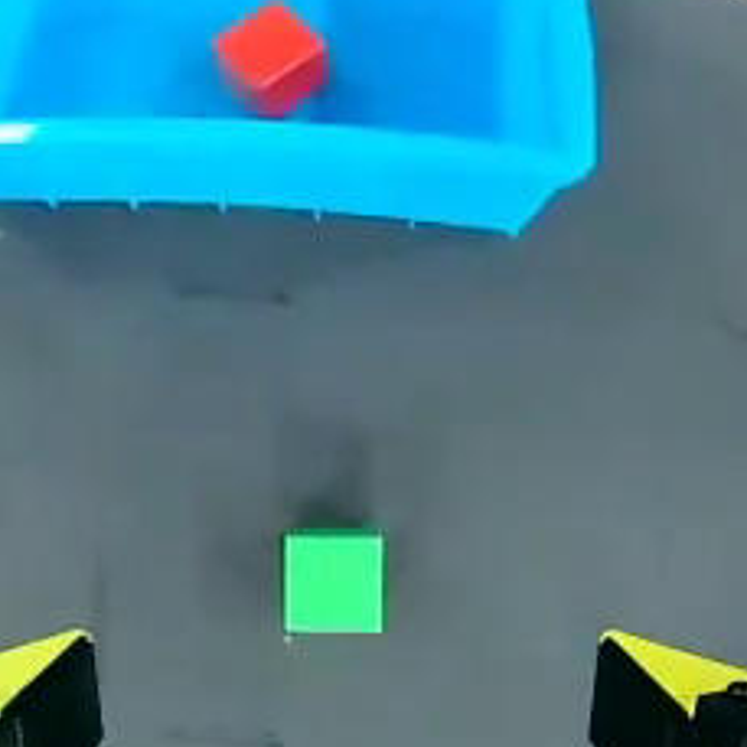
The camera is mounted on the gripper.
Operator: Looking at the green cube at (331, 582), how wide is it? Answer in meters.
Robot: 0.030
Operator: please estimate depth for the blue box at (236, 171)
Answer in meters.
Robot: 0.201
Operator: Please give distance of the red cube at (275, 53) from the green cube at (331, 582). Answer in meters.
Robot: 0.174
